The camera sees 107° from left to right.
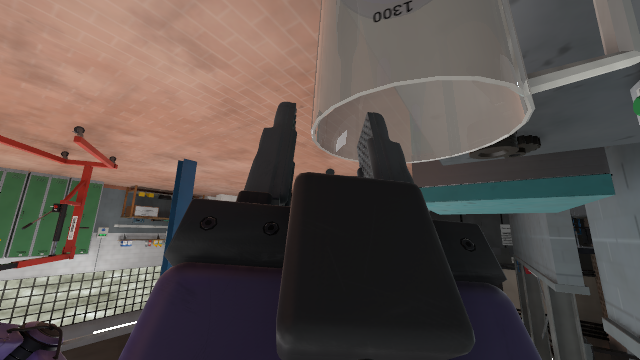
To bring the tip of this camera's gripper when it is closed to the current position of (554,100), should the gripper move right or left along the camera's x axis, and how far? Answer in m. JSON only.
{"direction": "right", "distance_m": 0.397}

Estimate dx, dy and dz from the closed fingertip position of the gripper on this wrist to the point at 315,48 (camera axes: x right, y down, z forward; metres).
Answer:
(-0.034, -0.783, 1.325)

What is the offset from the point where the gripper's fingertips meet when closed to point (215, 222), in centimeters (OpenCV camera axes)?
(-3.6, 4.7, -8.6)

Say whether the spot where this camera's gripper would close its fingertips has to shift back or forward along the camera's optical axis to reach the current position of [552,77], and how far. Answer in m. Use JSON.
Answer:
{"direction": "back", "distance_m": 0.034}

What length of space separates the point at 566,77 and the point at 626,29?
29mm

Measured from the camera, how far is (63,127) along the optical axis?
109.38 inches

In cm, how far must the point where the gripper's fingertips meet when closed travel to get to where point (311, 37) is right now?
147.9

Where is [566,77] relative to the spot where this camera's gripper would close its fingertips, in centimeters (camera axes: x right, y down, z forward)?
(11.7, -1.6, -3.6)

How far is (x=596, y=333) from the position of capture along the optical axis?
23.643 feet

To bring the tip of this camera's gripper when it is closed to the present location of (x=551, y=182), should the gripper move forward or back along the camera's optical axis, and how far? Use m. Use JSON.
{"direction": "forward", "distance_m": 0.701}

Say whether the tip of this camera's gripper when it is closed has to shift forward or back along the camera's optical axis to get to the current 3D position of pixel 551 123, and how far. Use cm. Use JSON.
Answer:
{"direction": "forward", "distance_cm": 33.7}

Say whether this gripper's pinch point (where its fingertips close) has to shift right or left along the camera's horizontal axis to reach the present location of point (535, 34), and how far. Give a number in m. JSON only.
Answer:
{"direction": "right", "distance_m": 0.244}

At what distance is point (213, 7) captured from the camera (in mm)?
1222

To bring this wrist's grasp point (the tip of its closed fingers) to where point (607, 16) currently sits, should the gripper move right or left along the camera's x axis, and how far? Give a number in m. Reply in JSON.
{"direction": "right", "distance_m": 0.136}

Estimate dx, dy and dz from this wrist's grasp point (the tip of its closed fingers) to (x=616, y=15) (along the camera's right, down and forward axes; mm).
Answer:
(137, -45, -40)

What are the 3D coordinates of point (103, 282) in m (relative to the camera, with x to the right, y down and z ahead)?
(-5.746, 2.720, 6.312)

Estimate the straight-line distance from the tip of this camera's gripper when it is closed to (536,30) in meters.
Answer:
0.30

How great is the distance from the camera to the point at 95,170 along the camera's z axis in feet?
16.12

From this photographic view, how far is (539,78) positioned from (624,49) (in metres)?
0.03
